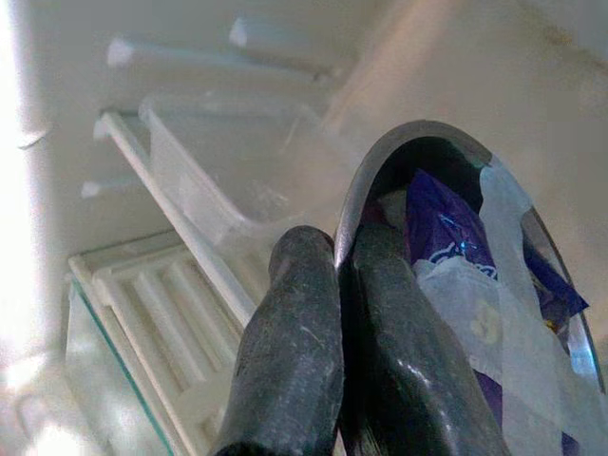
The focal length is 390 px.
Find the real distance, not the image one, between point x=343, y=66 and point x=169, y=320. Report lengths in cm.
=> 29.6 centimeters
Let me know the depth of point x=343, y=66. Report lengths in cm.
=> 38.3 centimeters
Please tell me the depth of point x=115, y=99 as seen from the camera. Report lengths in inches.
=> 10.2 inches
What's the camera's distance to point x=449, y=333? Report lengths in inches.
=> 2.5 inches
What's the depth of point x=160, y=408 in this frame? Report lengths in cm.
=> 30.4 centimeters
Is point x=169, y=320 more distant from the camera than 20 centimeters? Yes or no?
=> Yes
